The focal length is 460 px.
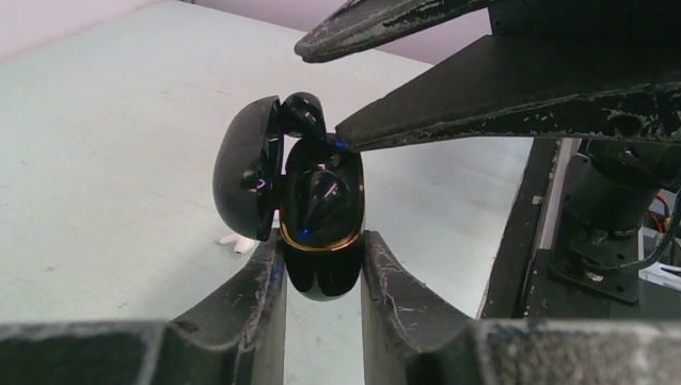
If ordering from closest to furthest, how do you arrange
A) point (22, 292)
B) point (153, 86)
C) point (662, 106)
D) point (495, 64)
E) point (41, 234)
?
point (662, 106)
point (495, 64)
point (22, 292)
point (41, 234)
point (153, 86)

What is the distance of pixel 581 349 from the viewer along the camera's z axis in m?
0.03

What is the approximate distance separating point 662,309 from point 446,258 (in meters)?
0.17

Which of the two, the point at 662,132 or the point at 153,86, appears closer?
the point at 662,132

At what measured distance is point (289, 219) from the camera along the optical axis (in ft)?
0.39

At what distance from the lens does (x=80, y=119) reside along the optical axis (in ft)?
1.77

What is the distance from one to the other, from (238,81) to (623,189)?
1.565ft

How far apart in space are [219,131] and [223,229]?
0.16 m

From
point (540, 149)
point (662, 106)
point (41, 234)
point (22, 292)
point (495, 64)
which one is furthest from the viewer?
point (540, 149)

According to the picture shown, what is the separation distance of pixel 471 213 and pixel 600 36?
1.094 feet

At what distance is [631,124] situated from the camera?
0.394 feet

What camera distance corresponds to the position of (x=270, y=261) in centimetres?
11.3

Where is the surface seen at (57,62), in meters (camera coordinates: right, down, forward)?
(-0.409, -0.188, 0.650)

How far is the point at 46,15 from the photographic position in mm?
679

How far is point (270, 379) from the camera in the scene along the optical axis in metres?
0.09

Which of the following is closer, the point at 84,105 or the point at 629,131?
the point at 629,131

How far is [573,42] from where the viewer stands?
0.453 ft

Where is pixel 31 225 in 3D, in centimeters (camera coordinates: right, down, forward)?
(-27.7, 3.0, 40.6)

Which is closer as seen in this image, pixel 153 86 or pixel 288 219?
pixel 288 219

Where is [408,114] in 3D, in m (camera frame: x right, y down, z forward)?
(0.020, -0.023, 0.136)

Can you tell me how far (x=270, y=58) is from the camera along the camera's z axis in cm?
69.4

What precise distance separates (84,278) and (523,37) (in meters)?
0.36

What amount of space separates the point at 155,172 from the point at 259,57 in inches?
11.69
